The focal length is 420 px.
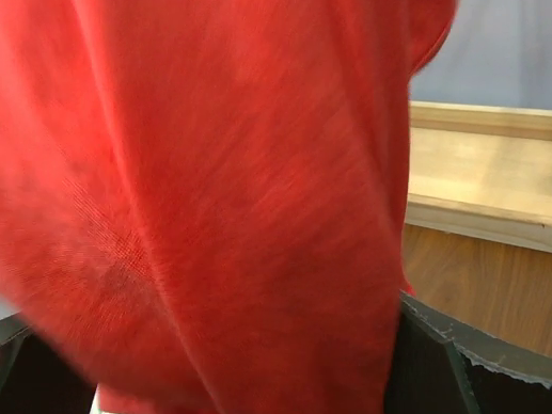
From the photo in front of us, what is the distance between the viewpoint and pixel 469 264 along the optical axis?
57.3 centimetres

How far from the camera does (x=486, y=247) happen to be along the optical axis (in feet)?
1.919

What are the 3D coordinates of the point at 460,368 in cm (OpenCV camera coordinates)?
(3.5, 3.0, 7.8)

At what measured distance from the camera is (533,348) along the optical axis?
48.1 centimetres

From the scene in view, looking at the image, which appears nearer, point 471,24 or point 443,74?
point 471,24

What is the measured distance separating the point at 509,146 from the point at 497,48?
0.181 metres

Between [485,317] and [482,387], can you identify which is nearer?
[482,387]

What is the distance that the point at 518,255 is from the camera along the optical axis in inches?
22.22

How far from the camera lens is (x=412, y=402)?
101 millimetres

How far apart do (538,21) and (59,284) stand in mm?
807

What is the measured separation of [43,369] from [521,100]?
0.878 m

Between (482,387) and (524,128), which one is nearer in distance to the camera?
(482,387)

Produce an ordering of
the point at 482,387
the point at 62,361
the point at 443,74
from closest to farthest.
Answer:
the point at 482,387 < the point at 62,361 < the point at 443,74

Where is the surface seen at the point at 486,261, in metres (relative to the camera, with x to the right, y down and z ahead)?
(0.285, 0.075, 0.570)

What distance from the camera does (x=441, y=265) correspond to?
58.2 cm

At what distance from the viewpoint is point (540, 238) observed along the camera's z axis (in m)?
0.545

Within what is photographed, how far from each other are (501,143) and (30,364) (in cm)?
76.0

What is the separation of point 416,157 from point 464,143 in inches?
3.27

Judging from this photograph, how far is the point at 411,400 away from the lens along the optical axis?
102 mm

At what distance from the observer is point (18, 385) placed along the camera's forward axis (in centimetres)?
8.4

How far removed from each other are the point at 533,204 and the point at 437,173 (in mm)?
145

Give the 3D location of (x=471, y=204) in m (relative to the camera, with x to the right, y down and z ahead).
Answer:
(0.266, -0.003, 0.575)

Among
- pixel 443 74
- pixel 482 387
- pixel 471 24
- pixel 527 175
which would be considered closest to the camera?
pixel 482 387
